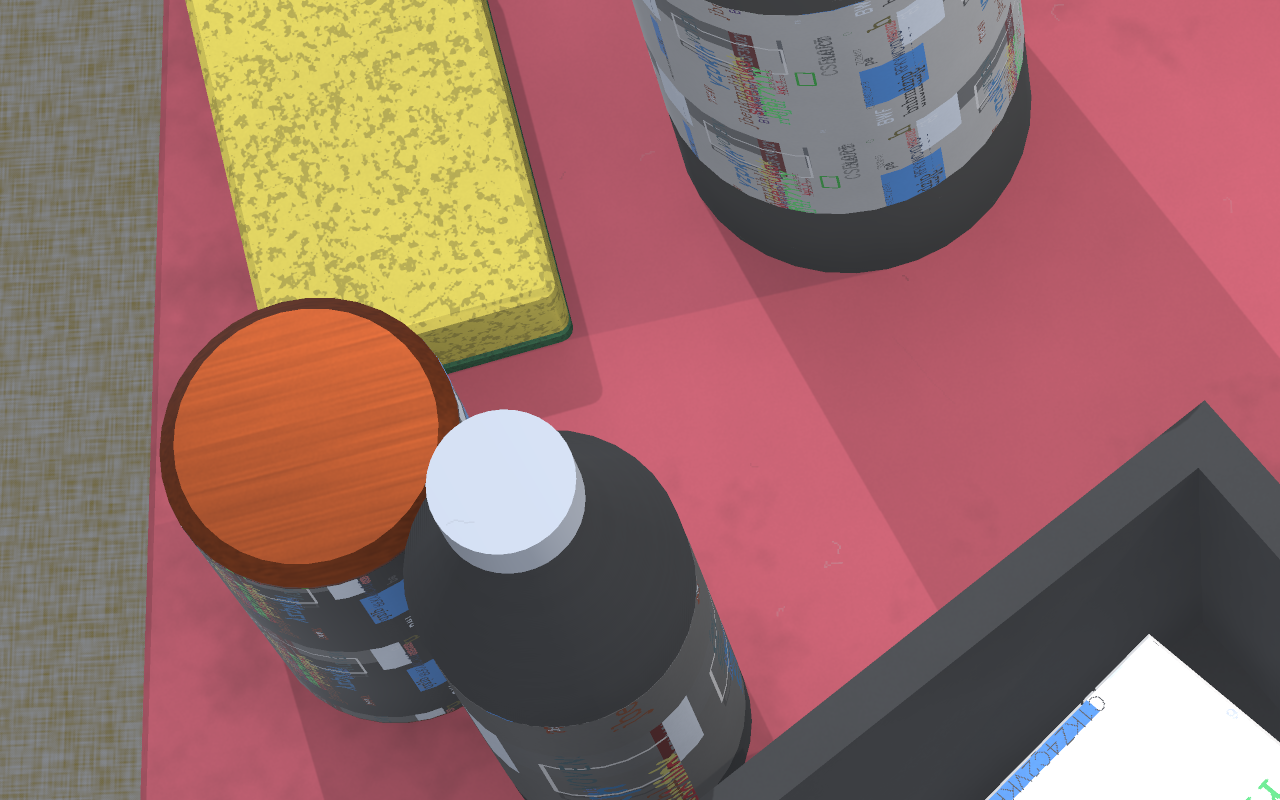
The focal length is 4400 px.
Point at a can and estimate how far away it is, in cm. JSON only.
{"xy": [317, 491], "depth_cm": 94.0}
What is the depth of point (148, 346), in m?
1.985
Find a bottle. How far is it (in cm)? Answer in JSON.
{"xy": [573, 616], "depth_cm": 89.1}
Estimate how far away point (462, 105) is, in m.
1.062
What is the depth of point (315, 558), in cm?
93.5
